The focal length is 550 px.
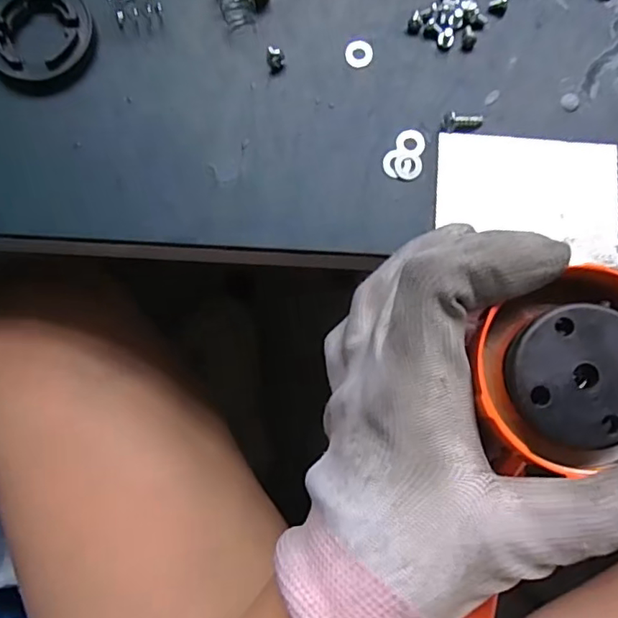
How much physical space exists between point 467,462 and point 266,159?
149 mm

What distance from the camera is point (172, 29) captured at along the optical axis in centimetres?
25.3

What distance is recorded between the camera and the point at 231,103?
9.68 inches

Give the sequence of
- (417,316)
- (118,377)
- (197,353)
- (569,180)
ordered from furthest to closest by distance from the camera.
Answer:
(197,353) → (118,377) → (569,180) → (417,316)

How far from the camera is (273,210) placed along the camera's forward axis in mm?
237

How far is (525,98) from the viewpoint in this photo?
0.242 m

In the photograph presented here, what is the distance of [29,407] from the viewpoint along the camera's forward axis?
287mm

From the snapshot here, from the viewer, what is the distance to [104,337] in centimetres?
31.1

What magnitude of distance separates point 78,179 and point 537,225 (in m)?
0.196

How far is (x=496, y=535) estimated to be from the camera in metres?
0.159

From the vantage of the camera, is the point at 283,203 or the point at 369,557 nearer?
the point at 369,557

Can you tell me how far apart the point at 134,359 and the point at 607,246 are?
24.7 cm

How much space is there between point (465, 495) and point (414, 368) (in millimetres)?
40

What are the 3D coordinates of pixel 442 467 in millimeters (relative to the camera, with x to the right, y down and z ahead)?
(40, 47, 165)

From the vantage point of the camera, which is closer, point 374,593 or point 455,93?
point 374,593

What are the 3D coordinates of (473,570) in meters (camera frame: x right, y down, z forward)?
(0.048, 0.076, 0.160)

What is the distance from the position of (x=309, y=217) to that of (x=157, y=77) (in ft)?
0.311

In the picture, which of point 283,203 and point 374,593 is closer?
point 374,593

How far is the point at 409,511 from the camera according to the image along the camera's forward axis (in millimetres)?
165

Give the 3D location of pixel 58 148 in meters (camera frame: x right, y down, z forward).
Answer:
(-0.110, -0.071, 0.244)

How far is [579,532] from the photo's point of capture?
0.500 ft

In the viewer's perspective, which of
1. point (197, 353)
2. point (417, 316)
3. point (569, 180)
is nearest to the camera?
point (417, 316)

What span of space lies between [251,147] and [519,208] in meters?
0.116
